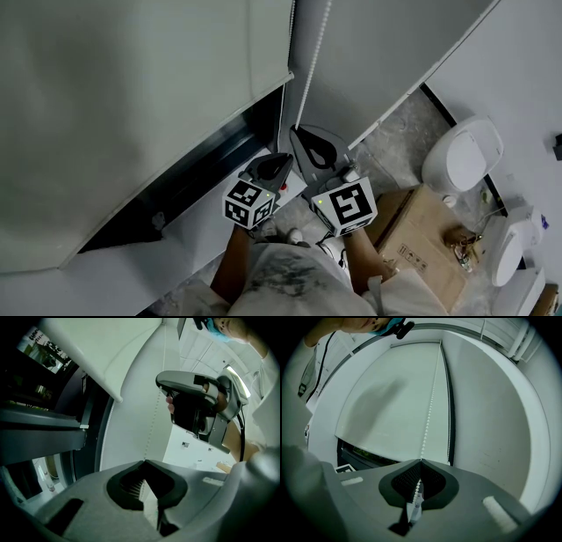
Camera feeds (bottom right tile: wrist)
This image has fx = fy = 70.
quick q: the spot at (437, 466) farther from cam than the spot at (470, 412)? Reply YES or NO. NO.
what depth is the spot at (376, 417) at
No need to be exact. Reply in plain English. Approximately 24 cm.
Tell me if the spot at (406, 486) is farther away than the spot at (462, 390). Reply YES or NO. NO.
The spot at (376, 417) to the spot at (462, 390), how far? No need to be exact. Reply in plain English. Approximately 34 cm.
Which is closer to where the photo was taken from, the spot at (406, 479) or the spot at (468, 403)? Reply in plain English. The nearer one is the spot at (406, 479).
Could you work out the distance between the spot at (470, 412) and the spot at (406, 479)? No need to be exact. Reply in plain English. I'd say 20 cm.
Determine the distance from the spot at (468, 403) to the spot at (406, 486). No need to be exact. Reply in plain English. That's roughly 23 cm.
